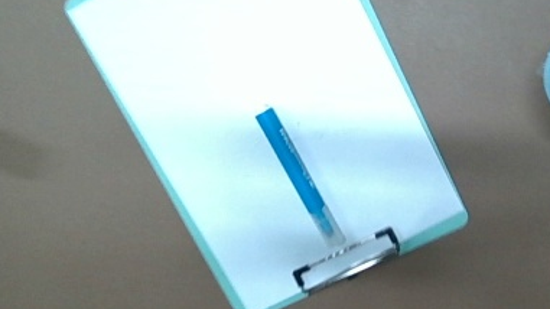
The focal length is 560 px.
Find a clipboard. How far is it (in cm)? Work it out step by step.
Position in the image: (246, 16)
Endpoints: (152, 163), (388, 44)
Apparent size = √((388 - 152)² + (163 - 44)²) = 264 px
Real size ≈ 22.1 cm
Distance = focal length × real size / apparent size = 560 × 22.1 / 264 = 46.9 cm
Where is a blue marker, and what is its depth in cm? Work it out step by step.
Position in the image: (279, 139)
Endpoints: (264, 112), (337, 245)
Apparent size = √((337 - 264)² + (245 - 112)²) = 152 px
Real size ≈ 12.9 cm
Distance = focal length × real size / apparent size = 560 × 12.9 / 152 = 47.5 cm
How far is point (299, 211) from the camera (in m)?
0.48
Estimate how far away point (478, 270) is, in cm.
48.7
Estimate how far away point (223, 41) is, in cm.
45.0
